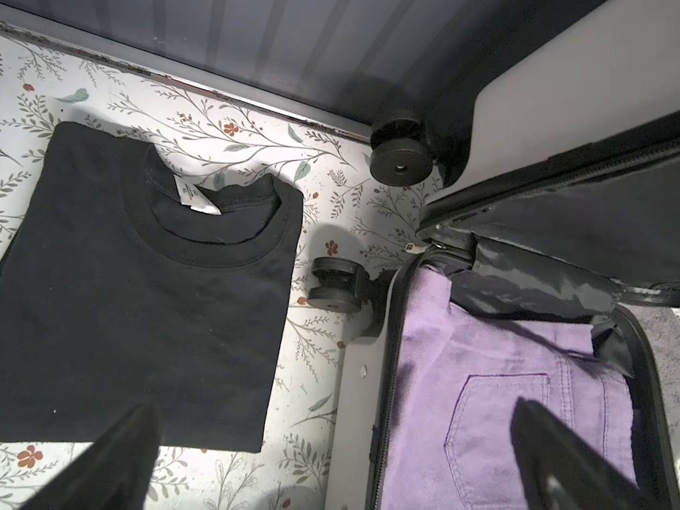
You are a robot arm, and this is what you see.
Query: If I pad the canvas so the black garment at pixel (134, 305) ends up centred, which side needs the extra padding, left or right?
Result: left
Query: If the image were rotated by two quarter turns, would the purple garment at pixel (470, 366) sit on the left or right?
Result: left
